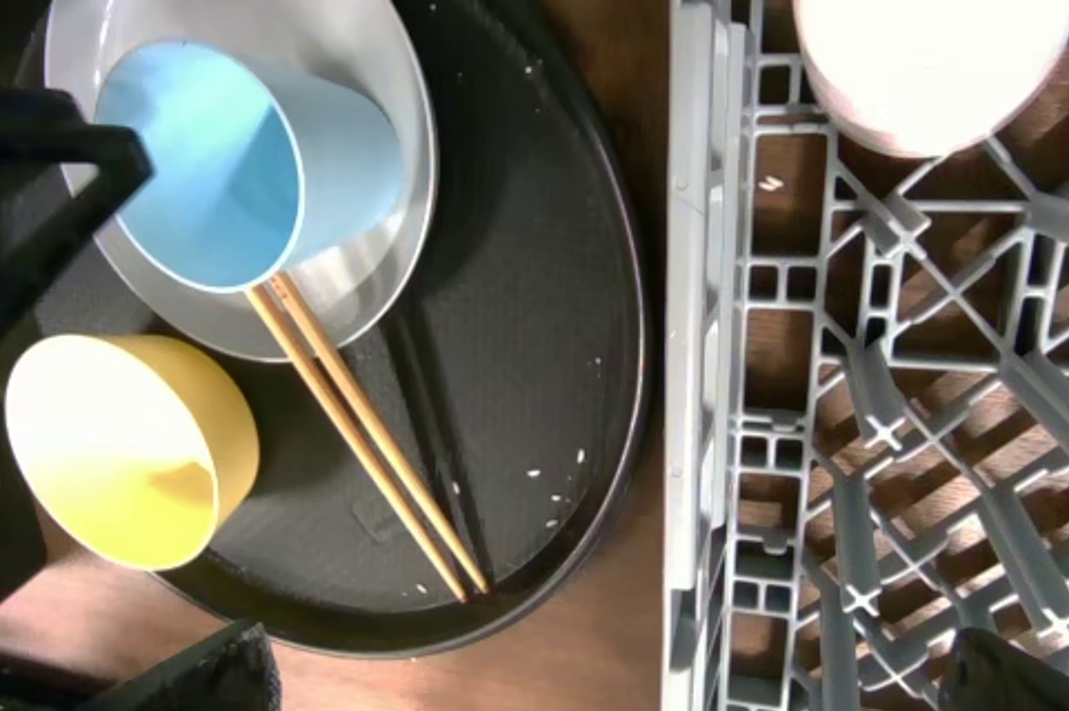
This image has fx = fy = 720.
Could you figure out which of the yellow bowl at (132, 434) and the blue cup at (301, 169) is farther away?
The yellow bowl.
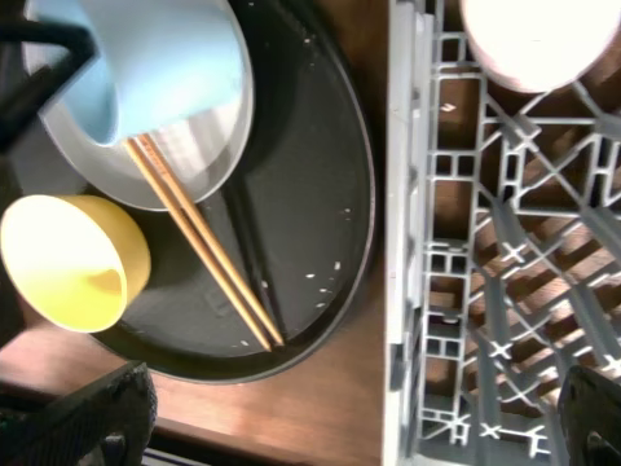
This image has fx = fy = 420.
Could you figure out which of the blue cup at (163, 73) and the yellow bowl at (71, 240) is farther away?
The yellow bowl.
